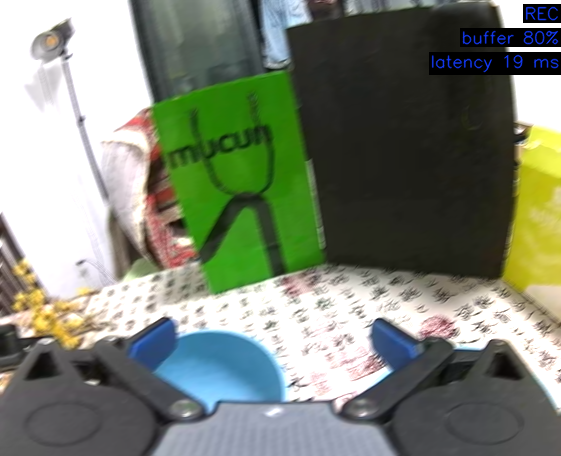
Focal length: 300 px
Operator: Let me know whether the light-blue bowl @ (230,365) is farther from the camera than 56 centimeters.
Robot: nope
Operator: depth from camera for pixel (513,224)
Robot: 28.9 centimeters or so.
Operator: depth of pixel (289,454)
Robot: Depth: 4.1 centimeters.
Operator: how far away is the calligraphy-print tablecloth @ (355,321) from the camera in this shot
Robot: Close to 33.3 centimeters.
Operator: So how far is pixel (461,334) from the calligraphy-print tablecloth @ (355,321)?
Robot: I get 12.8 centimeters.
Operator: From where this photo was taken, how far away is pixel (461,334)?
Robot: 27.1 centimeters from the camera.
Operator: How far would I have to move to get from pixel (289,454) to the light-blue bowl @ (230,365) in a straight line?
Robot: I get 24.1 centimeters.
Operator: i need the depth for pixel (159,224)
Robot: It's roughly 83.3 centimeters from the lens.
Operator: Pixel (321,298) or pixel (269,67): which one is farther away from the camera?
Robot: Pixel (269,67) is the farther one.
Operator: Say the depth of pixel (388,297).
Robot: 35.7 centimeters or so.
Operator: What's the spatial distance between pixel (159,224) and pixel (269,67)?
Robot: Roughly 197.3 centimeters.
